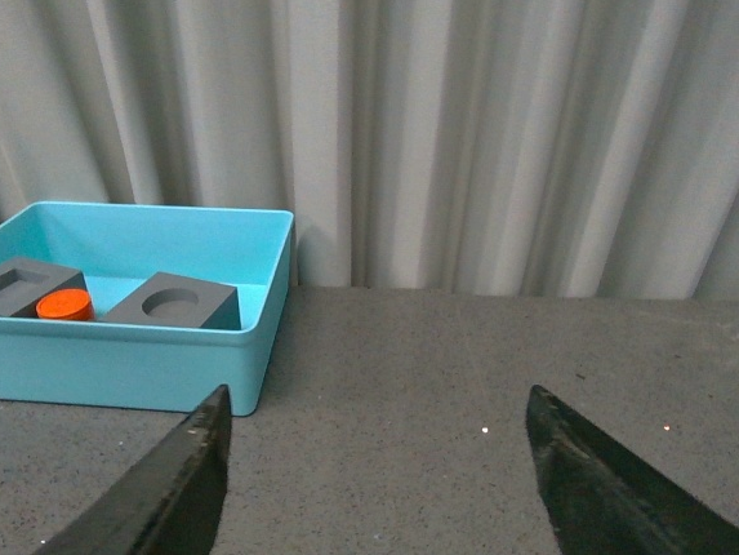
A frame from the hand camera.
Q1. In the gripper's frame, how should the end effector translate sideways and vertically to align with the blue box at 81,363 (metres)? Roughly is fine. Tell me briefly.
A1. Move 0.21 m left and 0.20 m down.

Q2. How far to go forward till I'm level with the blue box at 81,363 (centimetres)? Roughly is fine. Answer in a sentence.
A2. In the gripper's forward direction, the gap from the tips to the blue box at 81,363 measures 26 cm.

